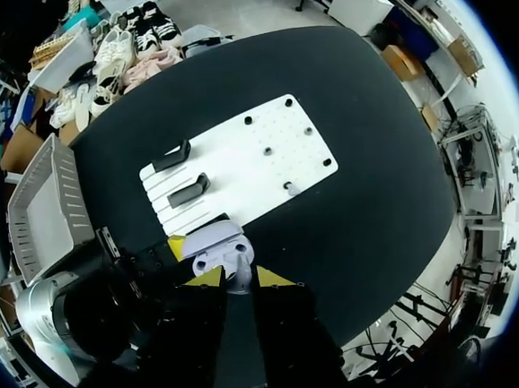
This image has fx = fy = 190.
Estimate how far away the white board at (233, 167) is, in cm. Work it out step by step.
Real span: about 15.9 cm
Endpoints: (212, 128), (261, 215)
Span in the image = sqrt((261 - 212)^2 + (215 - 128)^2) = 100 px
Distance = focal length * real span / span in the image = 190 * 15.9 / 100 = 30.2 cm
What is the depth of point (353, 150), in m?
0.296
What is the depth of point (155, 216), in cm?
28.9
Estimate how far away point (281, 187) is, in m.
0.284
